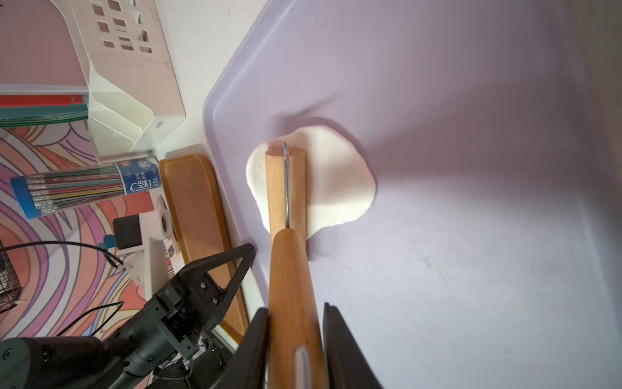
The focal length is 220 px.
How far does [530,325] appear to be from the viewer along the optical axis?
106mm

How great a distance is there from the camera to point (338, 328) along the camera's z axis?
66 millimetres

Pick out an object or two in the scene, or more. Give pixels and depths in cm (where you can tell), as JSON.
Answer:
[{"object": "lilac tray", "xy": [471, 252], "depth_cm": 11.5}, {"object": "dough", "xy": [336, 178], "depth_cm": 16.0}, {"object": "wooden roller", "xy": [289, 270]}]

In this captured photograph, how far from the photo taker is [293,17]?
15.2 cm

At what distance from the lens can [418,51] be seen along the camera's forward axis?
0.356 feet

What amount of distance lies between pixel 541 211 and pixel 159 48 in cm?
41.3

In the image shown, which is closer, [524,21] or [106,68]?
[524,21]

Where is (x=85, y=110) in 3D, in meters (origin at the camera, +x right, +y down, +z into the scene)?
(-0.383, -0.139, 0.387)

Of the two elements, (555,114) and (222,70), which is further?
(222,70)

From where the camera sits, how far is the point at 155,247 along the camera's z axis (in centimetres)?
25.0

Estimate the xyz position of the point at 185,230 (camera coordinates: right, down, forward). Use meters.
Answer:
(-0.232, 0.068, 0.438)

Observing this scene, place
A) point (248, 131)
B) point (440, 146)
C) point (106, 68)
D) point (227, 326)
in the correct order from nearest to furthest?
point (440, 146)
point (248, 131)
point (106, 68)
point (227, 326)

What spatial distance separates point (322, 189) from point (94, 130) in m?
0.497

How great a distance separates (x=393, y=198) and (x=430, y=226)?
0.025m

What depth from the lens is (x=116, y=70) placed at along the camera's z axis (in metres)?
0.267

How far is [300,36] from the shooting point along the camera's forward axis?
0.496ft

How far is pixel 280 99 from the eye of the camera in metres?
0.178

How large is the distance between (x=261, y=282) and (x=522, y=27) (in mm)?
291
